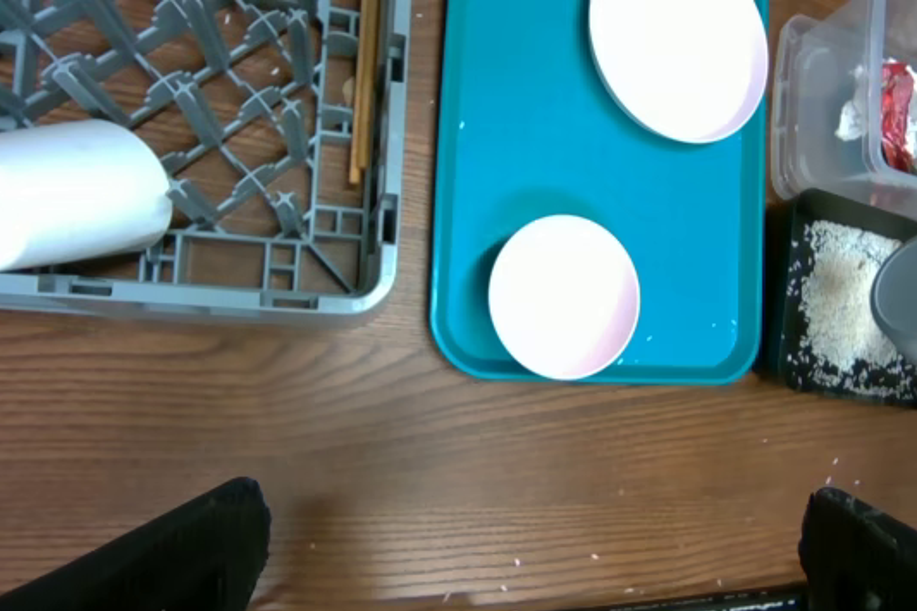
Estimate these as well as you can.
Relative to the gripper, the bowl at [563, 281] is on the right.
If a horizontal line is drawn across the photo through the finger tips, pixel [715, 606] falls below it.
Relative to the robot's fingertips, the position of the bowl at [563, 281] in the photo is higher.
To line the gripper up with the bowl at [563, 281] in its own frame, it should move 0.8in to the right and 3.9in down.
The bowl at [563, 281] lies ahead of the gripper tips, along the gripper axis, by 13.1in.
